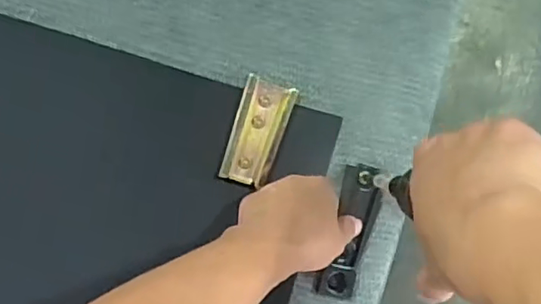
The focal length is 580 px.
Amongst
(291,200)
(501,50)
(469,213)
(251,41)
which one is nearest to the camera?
(469,213)

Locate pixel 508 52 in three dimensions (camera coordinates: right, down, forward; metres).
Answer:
(0.280, -0.117, 0.679)

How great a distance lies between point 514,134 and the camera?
0.969 feet

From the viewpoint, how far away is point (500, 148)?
0.292m

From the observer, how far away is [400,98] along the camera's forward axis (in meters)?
0.515

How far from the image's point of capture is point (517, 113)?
697mm

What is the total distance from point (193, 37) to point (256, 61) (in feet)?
0.192

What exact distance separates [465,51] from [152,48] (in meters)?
0.381

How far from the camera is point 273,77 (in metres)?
0.507

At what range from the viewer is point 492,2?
0.679 meters

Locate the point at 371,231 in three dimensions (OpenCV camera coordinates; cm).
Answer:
(9.1, 7.2, 52.0)

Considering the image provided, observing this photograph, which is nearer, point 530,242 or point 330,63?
point 530,242

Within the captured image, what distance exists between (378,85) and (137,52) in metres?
0.211

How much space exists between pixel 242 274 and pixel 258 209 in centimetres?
10.3

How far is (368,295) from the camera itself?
52.8 cm

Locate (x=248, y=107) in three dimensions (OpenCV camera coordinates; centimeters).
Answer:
(-1.9, -3.9, 50.4)

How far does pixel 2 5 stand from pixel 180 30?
0.468 feet

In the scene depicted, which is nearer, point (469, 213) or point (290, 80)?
point (469, 213)

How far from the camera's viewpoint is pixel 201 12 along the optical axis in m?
0.494

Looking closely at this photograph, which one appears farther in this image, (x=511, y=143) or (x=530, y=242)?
(x=511, y=143)

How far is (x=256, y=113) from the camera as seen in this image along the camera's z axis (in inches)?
20.15

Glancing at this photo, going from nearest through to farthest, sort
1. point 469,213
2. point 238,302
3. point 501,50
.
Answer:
point 469,213
point 238,302
point 501,50

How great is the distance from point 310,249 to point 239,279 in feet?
0.293
